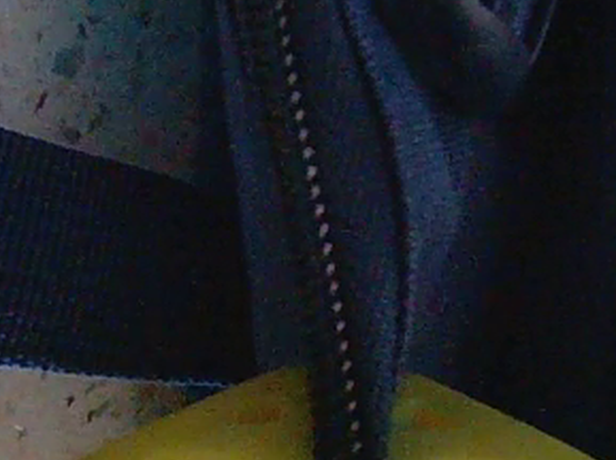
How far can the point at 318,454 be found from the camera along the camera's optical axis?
0.241 feet

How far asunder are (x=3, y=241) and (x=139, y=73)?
3.2 centimetres

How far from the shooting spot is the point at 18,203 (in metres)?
0.104

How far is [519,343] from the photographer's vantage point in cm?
11.6

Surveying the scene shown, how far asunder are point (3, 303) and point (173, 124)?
0.123 ft

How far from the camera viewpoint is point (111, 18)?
4.46 inches

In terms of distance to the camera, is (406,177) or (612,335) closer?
(406,177)

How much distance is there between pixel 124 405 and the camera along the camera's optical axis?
0.129 metres

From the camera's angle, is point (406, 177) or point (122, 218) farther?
point (122, 218)

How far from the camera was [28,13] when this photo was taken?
4.06 inches

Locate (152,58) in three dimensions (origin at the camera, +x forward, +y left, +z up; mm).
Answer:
(120, 23, 25)

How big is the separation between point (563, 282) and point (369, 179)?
0.047m

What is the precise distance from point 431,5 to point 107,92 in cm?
5.2

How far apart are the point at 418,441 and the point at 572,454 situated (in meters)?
0.013

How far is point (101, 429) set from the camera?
12.6 cm

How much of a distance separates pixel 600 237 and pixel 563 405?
2.3 centimetres

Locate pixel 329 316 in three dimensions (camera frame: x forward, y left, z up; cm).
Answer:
(7.5, -0.2, -0.7)

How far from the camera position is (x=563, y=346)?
0.111 metres

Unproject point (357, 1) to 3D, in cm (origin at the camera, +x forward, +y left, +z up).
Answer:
(7.4, -0.4, 2.1)

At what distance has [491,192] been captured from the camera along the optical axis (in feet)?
0.348

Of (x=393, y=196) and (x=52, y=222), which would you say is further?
(x=52, y=222)
